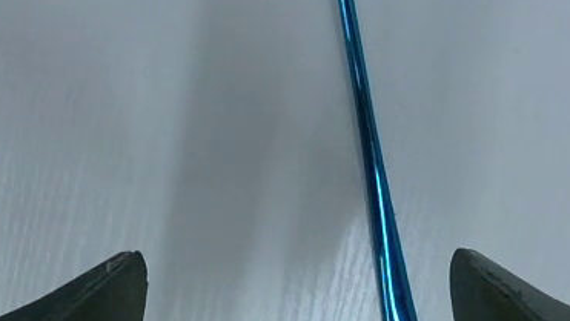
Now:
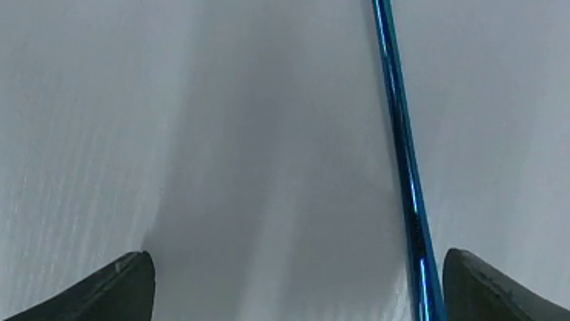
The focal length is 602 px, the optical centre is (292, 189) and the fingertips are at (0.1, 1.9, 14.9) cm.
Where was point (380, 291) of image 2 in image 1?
[341, 238]
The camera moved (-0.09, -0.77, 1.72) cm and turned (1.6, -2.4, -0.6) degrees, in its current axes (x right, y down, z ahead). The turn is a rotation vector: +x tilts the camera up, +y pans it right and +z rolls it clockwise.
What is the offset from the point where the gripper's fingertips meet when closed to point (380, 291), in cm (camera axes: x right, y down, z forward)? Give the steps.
Same point in image 1: (341, 238)
Lens distortion: small
Corrected for the turn = (341, 238) rotated by (-1.6, 2.4, 0.6) degrees = (366, 256)
Parallax in y = 256 - 291 = -35 px
Pixels from centre = 256 - 189 = 67 px
Depth = (focal length × move down - pixels from centre × move ahead) / parallax = (602 × (-0.77) - 67 × 1.72) / (-35) = (-463.54 - 115.24) / (-35) = -578.78 / (-35) = 16.5 cm
Right of the camera = (x - centre x) × depth / focal length = (380 - 292) × 16.5 / 602 = 2.4 cm
Down from the camera = (y - centre y) × depth / focal length = (291 - 189) × 16.5 / 602 = 2.8 cm
From the fingertips = (right, down, depth) - fingertips = (2.4, 2.8, 16.5) - (0.1, 1.9, 14.9) = (2.3, 0.9, 1.6) cm
Would the fingertips close on that exact spot? no
